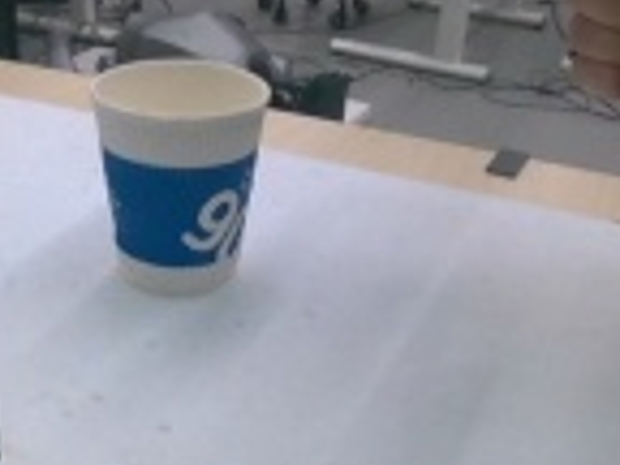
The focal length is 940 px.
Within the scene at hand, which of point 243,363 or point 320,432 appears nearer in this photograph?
point 320,432

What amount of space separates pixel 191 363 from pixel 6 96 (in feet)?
1.15

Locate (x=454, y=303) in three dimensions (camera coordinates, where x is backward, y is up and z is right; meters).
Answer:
(-0.452, -0.035, 0.068)

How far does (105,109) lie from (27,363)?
0.369 ft

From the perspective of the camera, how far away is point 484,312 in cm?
44.6

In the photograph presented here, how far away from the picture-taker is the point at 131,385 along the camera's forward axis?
1.224ft

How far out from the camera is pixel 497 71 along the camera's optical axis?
2921 millimetres

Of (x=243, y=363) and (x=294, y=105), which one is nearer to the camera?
(x=243, y=363)

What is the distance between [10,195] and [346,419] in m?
0.26

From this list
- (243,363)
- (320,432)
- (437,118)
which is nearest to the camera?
(320,432)

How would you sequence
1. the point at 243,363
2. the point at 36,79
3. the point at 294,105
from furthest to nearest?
the point at 294,105
the point at 36,79
the point at 243,363

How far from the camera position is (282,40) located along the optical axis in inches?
118.82

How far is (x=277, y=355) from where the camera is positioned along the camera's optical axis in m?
0.40

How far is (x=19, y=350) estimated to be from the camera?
38.7 cm

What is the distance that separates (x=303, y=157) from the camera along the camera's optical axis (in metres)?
0.59

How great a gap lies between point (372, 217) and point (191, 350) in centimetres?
16.6

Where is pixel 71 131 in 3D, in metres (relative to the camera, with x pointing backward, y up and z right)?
(-0.608, 0.066, -0.157)

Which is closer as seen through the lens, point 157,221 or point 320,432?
point 320,432

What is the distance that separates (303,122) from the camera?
2.237 ft

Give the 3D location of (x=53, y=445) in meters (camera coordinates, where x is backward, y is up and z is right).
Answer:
(-0.336, -0.079, -0.095)

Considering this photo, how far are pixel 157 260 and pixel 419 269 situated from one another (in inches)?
5.32

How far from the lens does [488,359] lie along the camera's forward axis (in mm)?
412

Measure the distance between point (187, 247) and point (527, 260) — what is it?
18.4cm
